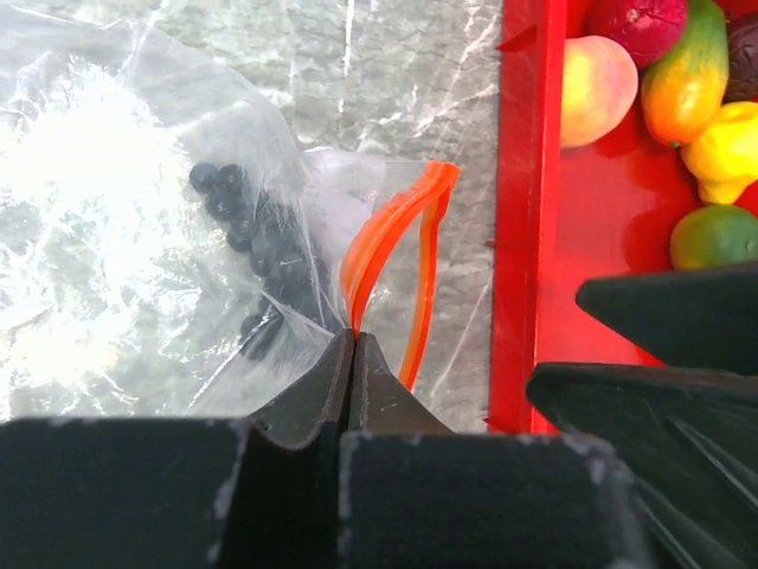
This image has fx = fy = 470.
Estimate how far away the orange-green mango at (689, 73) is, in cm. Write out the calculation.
True span ≈ 5.5 cm
Edges: (664, 57), (723, 94)
Span in the image = √((723 − 664)² + (94 − 57)²) = 70 px
Depth = focal length × true span ÷ span in the image = 470 × 5.5 ÷ 70 = 36.9 cm
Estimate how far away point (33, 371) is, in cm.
27.2
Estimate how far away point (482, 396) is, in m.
0.387
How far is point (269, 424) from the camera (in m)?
0.075
